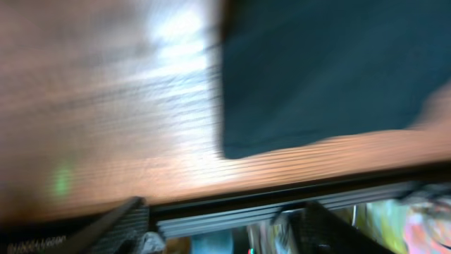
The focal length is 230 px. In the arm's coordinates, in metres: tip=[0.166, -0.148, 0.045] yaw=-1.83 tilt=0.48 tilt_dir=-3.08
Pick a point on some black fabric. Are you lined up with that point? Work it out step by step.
Black fabric: at (337, 64)
Going straight down, the gripper lands at: (209, 108)
Gap right in the image ≈ 0.067 m
Gap up in the image ≈ 0.024 m
Image right, in the arm's axes = (cos(yaw), sin(yaw)) = (cos(-1.83), sin(-1.83)) = (-0.256, -0.967)
Image up, in the arm's axes = (-sin(yaw), cos(yaw)) = (0.967, -0.256)
Move = gap right × image right + gap up × image up = 0.067 × (-0.256, -0.967) + 0.024 × (0.967, -0.256) = (0.006, -0.071) m
Target = tip + move = (0.166, -0.148) + (0.006, -0.071) = (0.172, -0.219) m
Distance to move = √(0.006² + (-0.071)²) = 0.071 m
Lined up (within 0.02 m)? 0.071 ≥ 0.02, so no
